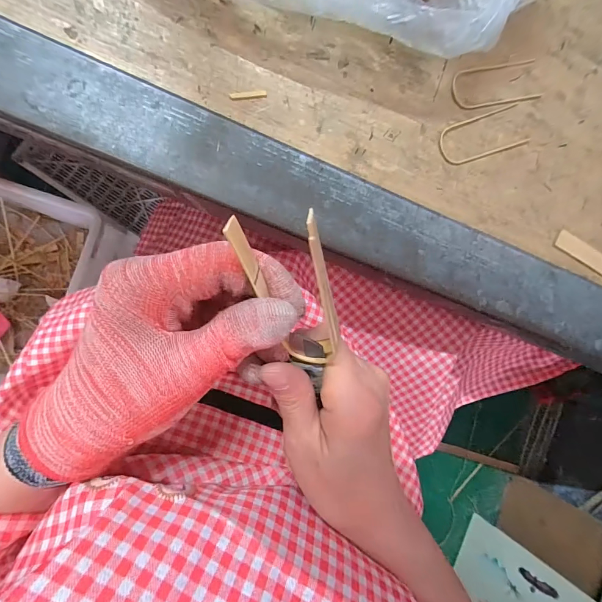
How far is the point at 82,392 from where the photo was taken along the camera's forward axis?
0.480 feet

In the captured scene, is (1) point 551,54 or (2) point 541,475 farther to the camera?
(2) point 541,475

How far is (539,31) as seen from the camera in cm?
27.5

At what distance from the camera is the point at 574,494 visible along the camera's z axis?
3.072 feet

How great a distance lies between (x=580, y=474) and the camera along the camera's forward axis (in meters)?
0.921

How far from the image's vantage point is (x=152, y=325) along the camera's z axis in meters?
0.148

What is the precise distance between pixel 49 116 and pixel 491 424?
1.156m

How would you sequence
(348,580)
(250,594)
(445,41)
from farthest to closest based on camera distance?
(445,41) → (348,580) → (250,594)

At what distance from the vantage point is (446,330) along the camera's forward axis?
0.353 m

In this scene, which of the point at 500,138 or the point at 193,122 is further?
the point at 500,138

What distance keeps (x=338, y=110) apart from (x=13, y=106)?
0.210 meters

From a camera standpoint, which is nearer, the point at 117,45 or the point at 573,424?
the point at 117,45

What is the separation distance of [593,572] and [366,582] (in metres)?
1.055

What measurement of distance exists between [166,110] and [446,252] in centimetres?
22.0

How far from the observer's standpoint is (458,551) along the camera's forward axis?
98.8 cm

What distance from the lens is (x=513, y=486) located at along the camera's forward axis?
996 mm

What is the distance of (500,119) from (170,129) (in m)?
0.247

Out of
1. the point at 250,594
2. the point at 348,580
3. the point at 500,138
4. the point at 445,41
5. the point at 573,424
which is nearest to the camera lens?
the point at 250,594

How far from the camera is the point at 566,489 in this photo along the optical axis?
3.143 ft

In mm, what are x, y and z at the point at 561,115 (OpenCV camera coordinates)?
(208, -149, 281)

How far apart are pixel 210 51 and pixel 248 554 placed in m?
0.299

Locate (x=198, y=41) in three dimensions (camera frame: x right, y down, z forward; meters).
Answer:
(-0.070, -0.177, 0.240)

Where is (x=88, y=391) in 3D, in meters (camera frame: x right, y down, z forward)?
(-0.088, 0.038, 0.146)
